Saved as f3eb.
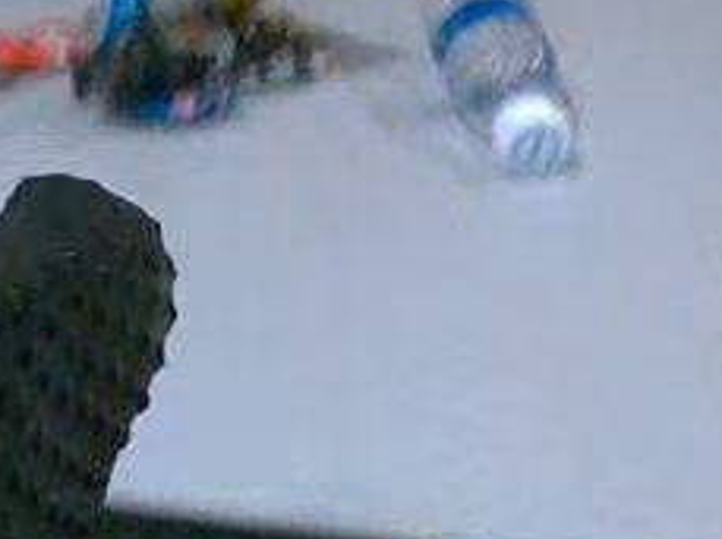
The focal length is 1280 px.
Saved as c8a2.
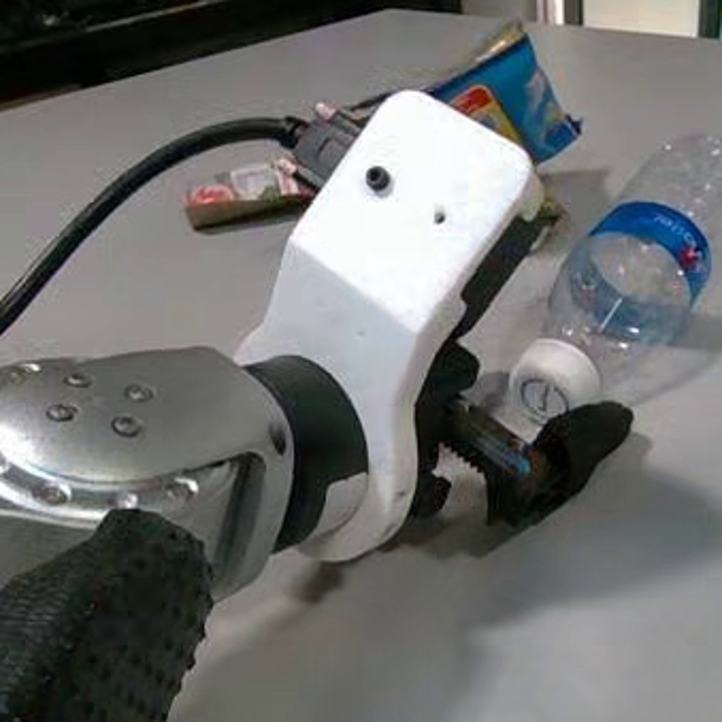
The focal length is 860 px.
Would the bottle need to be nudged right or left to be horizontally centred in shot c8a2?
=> left
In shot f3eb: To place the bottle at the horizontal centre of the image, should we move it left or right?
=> left
